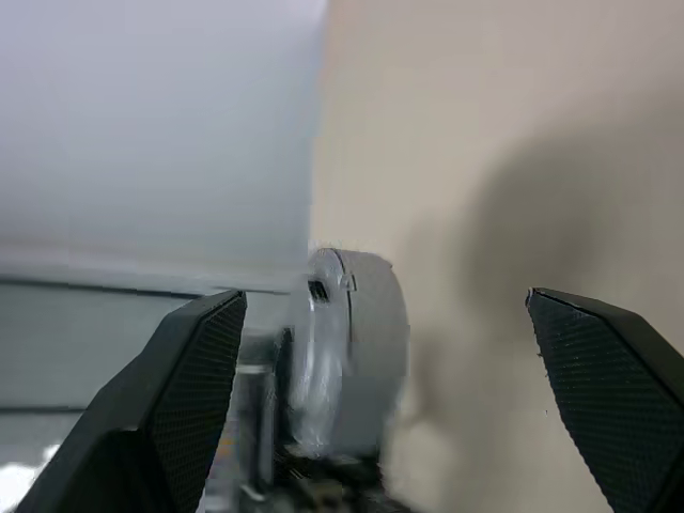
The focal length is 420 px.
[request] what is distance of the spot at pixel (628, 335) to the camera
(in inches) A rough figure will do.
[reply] 3
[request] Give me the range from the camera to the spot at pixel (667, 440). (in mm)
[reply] 62
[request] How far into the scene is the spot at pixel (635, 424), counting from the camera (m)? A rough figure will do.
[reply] 0.07
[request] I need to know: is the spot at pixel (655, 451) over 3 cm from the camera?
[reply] Yes
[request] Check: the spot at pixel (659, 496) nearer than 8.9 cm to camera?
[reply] Yes
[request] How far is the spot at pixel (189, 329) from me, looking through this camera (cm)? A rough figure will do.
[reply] 7
